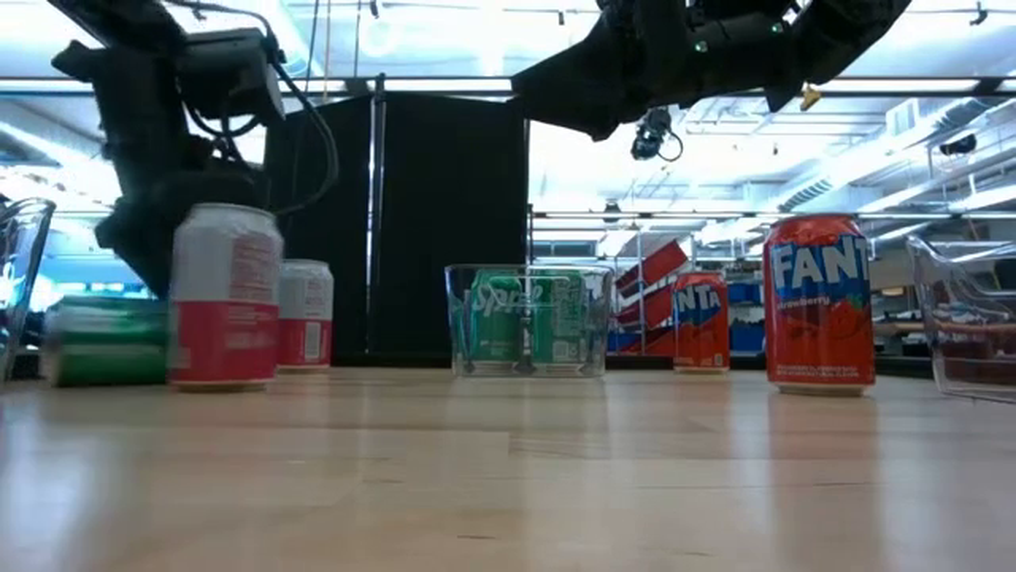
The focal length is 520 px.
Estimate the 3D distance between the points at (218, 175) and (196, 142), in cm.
8.1
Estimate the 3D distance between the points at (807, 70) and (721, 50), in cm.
7.2
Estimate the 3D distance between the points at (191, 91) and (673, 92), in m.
0.365
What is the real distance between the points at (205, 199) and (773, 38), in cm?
41.5
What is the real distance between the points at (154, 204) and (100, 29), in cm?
15.5
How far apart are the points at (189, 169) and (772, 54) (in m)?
0.452
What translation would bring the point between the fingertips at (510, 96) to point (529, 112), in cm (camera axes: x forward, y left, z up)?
2.3, -1.5, -0.4
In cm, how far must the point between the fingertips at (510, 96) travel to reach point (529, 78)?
3.1
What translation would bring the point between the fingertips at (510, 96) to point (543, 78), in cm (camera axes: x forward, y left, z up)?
-3.1, -2.3, 0.1
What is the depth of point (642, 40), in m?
0.305
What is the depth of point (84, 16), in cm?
38.4
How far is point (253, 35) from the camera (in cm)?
42.1
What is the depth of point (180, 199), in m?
0.343
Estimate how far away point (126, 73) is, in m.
0.386
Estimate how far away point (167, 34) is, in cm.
39.6
